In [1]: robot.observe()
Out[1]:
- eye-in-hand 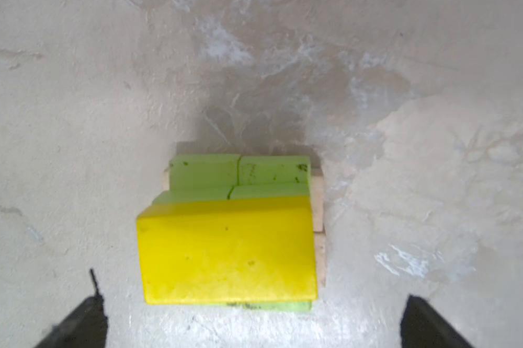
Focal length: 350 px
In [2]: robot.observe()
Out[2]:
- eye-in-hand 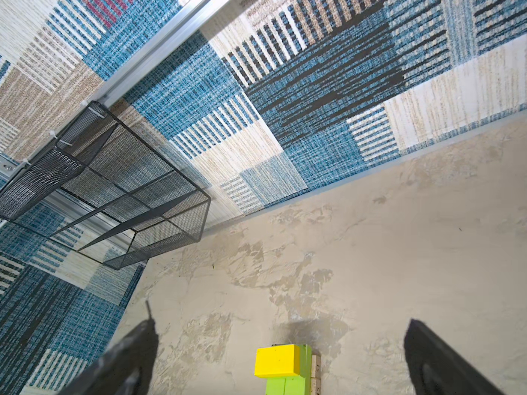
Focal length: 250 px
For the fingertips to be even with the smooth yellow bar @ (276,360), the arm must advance 0.139 m.
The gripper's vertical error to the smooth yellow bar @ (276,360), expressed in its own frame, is 0.237 m down.
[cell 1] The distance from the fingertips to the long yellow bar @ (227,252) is 0.027 m.
